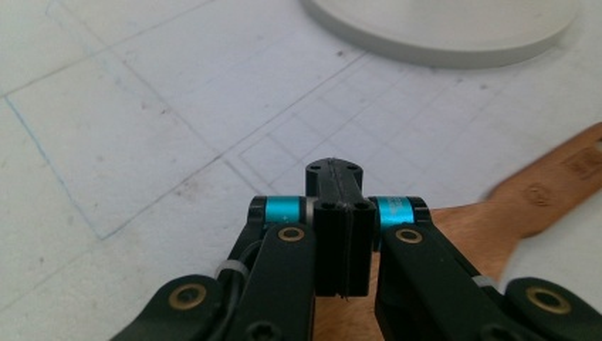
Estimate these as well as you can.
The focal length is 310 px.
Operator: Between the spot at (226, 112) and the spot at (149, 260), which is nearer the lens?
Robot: the spot at (149, 260)
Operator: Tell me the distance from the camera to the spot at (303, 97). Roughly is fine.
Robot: 18 centimetres
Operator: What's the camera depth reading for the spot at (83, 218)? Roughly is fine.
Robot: 13 centimetres
